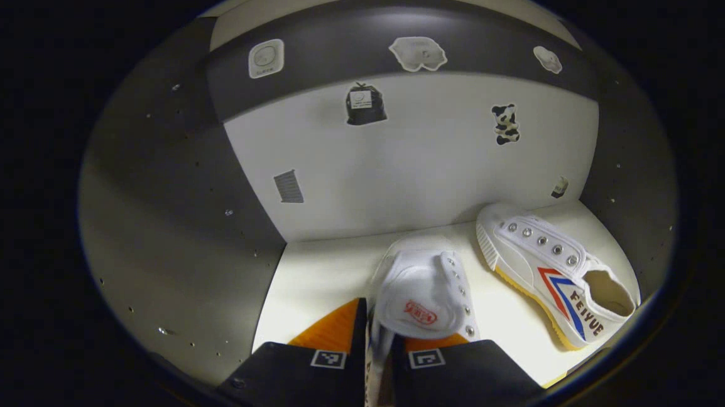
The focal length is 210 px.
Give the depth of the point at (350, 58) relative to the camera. In this image, the depth of the point at (350, 58) is roughly 128 mm.
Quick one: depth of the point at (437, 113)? The point at (437, 113) appears at a camera distance of 154 mm.
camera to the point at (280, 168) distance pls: As far as I can tell, the point at (280, 168) is 199 mm from the camera.
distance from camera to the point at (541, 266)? The point at (541, 266) lies at roughly 106 mm from the camera.
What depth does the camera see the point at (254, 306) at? As far as I can tell, the point at (254, 306) is 165 mm from the camera.
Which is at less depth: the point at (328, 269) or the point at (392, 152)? Depth-wise, of the point at (328, 269) and the point at (392, 152), the nearer is the point at (392, 152).
